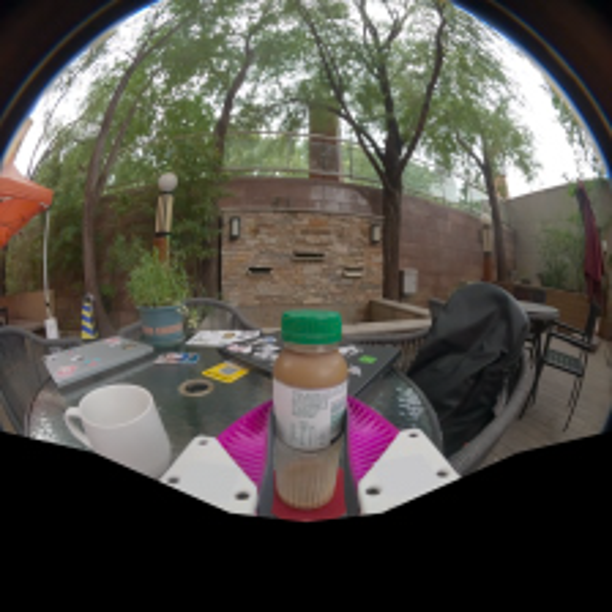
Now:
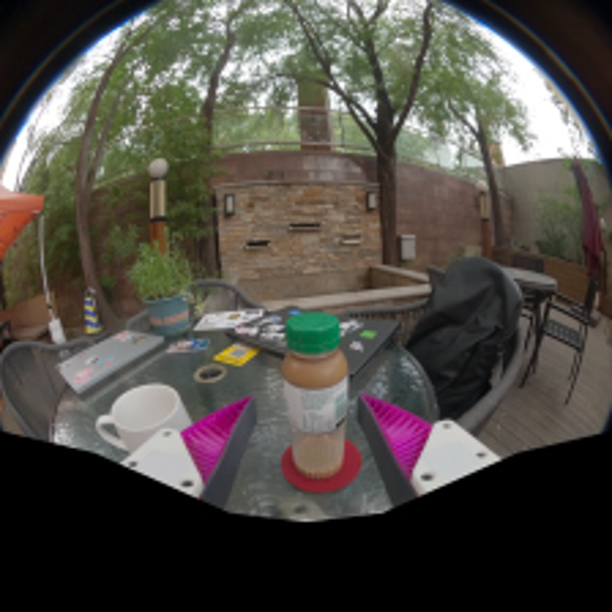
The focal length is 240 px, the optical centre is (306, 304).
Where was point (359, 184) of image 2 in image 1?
[364, 216]
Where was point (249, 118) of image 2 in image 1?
[261, 143]
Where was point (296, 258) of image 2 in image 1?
[297, 287]
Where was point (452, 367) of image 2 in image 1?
[455, 395]
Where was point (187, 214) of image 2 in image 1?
[192, 233]
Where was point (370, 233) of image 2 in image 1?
[372, 266]
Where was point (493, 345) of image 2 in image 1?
[498, 371]
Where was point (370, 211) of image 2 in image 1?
[373, 244]
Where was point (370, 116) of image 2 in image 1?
[378, 146]
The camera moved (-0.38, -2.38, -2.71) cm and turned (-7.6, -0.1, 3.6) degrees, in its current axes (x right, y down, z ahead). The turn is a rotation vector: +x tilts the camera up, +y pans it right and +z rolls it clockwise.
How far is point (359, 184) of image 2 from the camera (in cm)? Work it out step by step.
Same point in image 1: (364, 216)
Lens distortion: too large to triangulate
Depth ≈ 356.9 cm
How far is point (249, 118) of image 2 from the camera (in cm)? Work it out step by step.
Same point in image 1: (261, 143)
Lens distortion: too large to triangulate
Depth ≈ 289.4 cm
